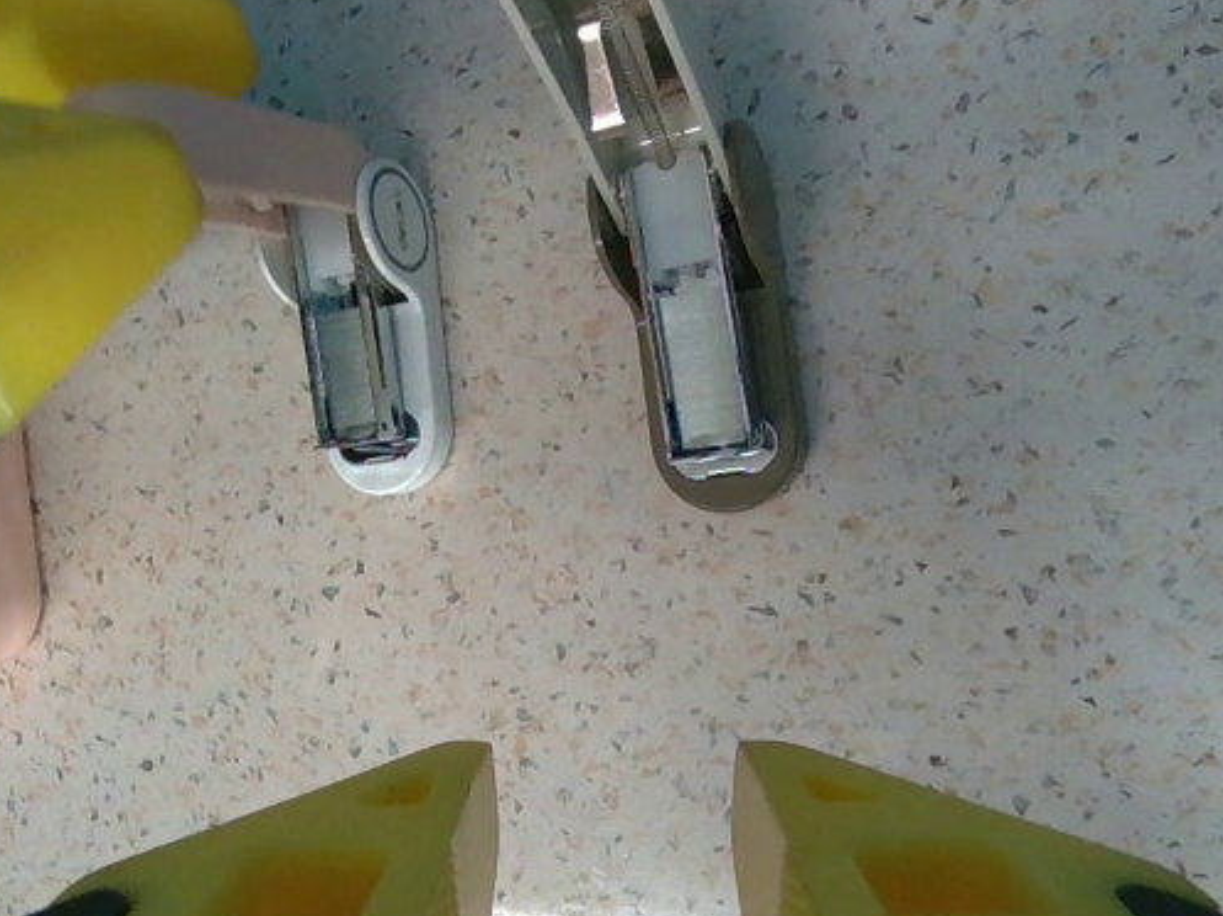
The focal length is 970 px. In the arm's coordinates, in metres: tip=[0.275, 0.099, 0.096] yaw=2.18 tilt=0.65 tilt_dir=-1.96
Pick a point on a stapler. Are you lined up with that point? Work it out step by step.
Stapler: at (380, 365)
Where the gripper would land, going straight down: (798, 655)
Offset right in the picture ~ -0.079 m
Offset up in the picture ~ 0.055 m
Picture right, in the arm's axes = (cos(yaw), sin(yaw)) = (cos(2.18), sin(2.18)) = (-0.572, 0.820)
Picture up, in the arm's axes = (-sin(yaw), cos(yaw)) = (-0.820, -0.572)
Move = offset right * picture right + offset up * picture up = -0.079 * (-0.572, 0.820) + 0.055 * (-0.820, -0.572) = (0.000, -0.096) m
Goal = tip + move = (0.275, 0.099) + (0.000, -0.096) = (0.275, 0.003) m
Length of the move = sqrt(0.000**2 + (-0.096)**2) = 0.096 m
Lined up (within 0.02 m)? 0.096 >= 0.02, so no
